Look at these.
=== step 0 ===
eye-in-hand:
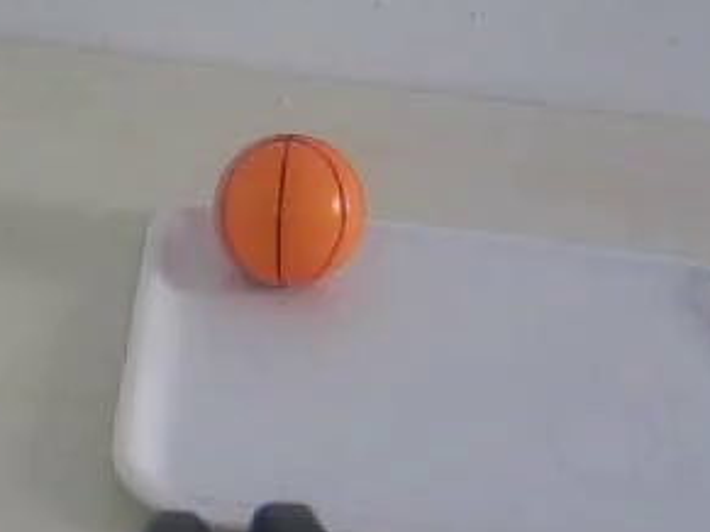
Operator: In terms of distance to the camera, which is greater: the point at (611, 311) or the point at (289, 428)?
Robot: the point at (611, 311)
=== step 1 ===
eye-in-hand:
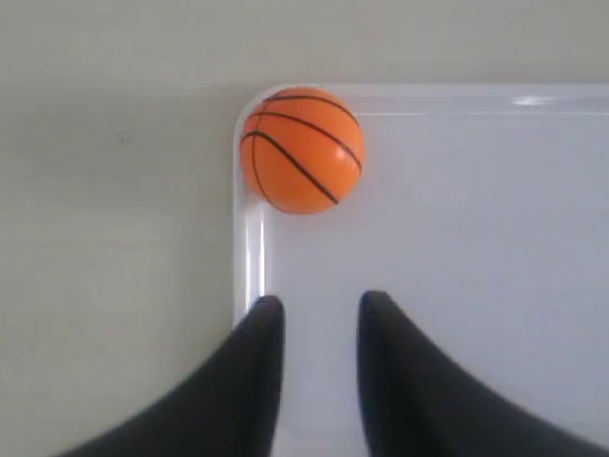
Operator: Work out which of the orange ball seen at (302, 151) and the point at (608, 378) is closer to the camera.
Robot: the orange ball seen at (302, 151)
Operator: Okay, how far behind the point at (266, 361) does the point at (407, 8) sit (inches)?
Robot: 8.7 inches
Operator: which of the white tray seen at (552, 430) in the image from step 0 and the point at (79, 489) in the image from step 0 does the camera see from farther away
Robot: the white tray seen at (552, 430) in the image from step 0
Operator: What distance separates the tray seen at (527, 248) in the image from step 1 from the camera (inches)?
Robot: 11.8 inches
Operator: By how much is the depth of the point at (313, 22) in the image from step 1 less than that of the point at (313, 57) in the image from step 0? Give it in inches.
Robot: 14.5 inches
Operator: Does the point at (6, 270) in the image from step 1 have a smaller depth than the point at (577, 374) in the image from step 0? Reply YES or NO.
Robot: YES
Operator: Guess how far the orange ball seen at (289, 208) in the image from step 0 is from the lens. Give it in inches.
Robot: 17.9 inches
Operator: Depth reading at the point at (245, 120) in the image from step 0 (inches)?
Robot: 24.6 inches
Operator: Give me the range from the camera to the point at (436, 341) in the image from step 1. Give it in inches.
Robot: 11.5 inches
